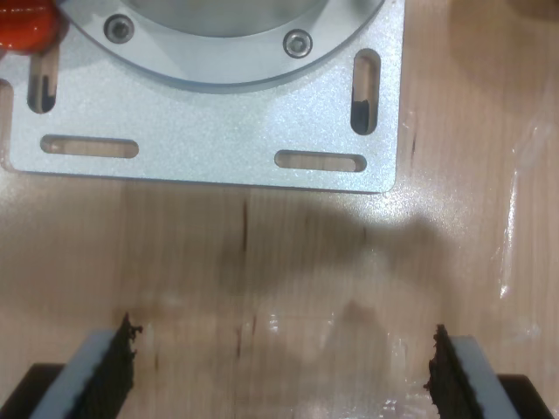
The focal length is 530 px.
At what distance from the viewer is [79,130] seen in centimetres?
17.0

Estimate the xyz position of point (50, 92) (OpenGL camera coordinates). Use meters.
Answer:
(-0.075, 0.037, -0.171)

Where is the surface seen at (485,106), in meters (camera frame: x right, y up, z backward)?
(0.070, 0.036, -0.188)

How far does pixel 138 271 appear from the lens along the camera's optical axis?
7.01 inches

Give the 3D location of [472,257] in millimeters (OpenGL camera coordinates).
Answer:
(65, -17, -187)

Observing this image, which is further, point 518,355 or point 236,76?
point 518,355

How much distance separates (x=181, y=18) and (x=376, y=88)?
0.067 m

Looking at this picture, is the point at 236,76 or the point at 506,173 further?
the point at 506,173

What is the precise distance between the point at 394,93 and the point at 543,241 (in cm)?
7.5

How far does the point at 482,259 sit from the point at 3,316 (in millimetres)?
163

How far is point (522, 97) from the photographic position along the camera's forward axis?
0.622ft

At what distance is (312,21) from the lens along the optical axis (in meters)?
0.165

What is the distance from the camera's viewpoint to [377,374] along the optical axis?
0.603 feet

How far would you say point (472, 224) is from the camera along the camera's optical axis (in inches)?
7.38

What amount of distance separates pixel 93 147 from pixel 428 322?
0.127 m

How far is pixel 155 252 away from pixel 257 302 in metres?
0.038

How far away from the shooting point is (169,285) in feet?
0.587

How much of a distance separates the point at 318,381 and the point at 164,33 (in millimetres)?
124

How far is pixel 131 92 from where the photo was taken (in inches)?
6.74

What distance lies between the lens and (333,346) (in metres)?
0.183
